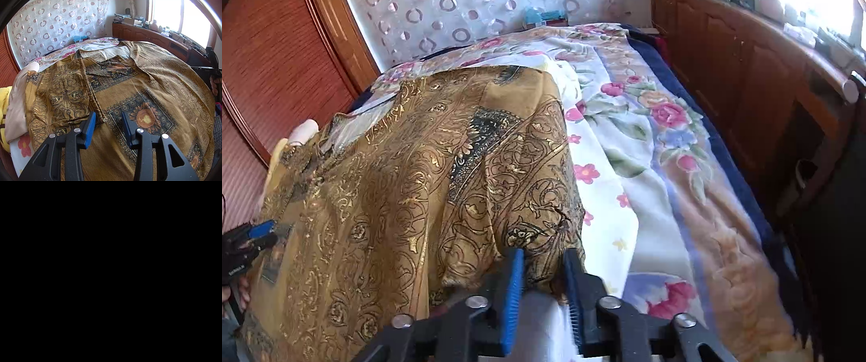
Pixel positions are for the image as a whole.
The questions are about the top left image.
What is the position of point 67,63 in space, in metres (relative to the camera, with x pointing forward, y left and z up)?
(0.219, 0.121, 0.090)

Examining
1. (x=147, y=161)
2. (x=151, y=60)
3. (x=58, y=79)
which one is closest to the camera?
(x=147, y=161)

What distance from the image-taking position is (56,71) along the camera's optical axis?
19.3 centimetres

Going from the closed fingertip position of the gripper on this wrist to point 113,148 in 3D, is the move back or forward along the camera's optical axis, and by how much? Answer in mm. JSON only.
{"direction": "back", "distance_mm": 33}

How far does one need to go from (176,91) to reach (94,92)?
0.188m

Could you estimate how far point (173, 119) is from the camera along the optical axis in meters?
0.116

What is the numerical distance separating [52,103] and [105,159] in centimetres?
13.1

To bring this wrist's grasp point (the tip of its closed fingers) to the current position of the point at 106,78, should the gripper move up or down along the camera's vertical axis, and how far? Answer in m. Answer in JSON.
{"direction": "up", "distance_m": 0.067}

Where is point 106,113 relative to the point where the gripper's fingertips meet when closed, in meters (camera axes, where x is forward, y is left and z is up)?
(0.000, 0.004, 0.004)

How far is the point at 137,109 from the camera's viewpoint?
0.448 ft

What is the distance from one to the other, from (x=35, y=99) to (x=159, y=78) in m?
0.285

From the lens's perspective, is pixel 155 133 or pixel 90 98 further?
pixel 90 98

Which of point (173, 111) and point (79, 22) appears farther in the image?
point (79, 22)

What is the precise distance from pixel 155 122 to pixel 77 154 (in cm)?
12.3

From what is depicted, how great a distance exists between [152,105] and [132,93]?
0.044 m

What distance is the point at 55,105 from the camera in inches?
5.28

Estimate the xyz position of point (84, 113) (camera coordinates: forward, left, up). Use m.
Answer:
(0.131, 0.038, -0.031)

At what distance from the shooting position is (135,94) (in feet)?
0.506

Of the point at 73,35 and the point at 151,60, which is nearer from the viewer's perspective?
the point at 151,60

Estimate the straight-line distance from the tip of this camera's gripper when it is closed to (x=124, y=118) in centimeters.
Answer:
3.6

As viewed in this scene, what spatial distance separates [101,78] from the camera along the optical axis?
0.179 meters

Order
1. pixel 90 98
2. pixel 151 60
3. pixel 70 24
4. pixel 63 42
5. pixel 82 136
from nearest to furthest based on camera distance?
pixel 82 136 → pixel 90 98 → pixel 151 60 → pixel 70 24 → pixel 63 42

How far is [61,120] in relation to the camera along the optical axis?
0.116 metres

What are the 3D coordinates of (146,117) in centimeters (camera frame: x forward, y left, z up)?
(12.7, -6.2, -3.8)

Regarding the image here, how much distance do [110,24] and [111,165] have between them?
2.419m

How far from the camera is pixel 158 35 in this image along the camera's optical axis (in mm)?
952

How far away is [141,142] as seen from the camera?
0.061 metres
